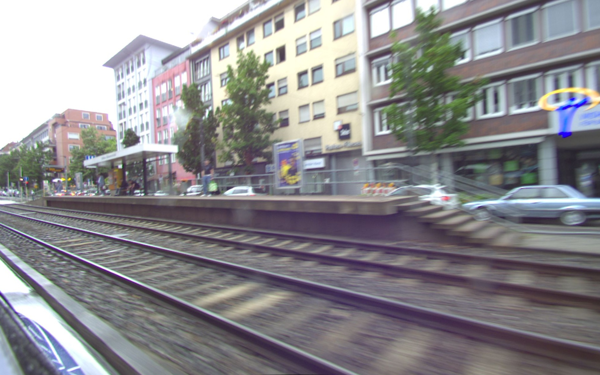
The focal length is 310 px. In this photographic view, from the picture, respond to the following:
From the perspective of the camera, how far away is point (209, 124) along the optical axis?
2964cm

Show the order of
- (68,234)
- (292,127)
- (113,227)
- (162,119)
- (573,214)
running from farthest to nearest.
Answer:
(162,119) > (292,127) > (113,227) > (68,234) > (573,214)

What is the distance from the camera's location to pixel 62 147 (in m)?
71.3

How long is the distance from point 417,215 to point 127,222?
12.8m

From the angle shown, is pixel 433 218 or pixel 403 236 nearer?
pixel 433 218

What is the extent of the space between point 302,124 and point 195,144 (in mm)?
10598

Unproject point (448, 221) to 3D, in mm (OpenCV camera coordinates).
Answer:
(3464, 772, 7041)

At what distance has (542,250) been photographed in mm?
5937

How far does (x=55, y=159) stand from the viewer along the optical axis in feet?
251

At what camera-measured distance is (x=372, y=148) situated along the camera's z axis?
21.2 metres

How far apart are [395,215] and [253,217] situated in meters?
5.59

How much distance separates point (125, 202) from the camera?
17955 mm

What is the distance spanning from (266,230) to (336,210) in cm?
223

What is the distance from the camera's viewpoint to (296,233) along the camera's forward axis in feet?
32.7

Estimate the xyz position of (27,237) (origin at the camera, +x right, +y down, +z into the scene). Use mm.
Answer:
(-8875, 1644, 10323)

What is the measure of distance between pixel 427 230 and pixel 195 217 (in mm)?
10395

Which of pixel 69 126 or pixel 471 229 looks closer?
pixel 471 229

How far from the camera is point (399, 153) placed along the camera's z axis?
63.3 ft

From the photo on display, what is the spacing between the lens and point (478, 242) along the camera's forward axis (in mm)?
6897

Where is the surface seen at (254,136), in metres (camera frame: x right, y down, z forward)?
(-3.33, -4.01, 25.70)

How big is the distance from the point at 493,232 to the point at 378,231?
8.70ft

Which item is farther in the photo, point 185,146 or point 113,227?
point 185,146

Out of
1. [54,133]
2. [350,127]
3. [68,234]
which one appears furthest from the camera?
[54,133]
